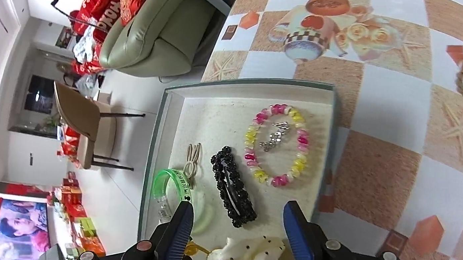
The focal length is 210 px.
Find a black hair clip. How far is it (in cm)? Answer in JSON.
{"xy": [232, 192], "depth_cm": 19.2}
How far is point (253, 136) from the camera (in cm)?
19.7
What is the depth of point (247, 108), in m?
0.21
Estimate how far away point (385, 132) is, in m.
0.13
